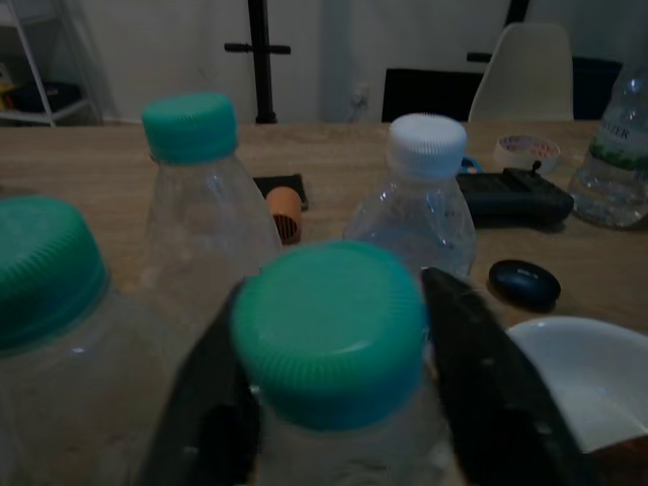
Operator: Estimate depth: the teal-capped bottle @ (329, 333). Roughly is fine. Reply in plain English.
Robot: 0.07 m or so.
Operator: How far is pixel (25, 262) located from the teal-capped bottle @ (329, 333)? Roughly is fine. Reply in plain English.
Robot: 0.06 m or so.
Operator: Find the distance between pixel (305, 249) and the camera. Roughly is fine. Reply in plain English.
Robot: Maybe 0.09 m.
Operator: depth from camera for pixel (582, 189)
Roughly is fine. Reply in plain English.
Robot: That's 0.50 m.
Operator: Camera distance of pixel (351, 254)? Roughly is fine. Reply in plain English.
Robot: It's roughly 0.08 m from the lens.
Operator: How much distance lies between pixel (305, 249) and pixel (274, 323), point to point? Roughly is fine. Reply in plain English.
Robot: Roughly 0.02 m in a straight line.
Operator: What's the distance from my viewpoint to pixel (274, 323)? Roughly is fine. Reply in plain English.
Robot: 0.07 m, roughly.
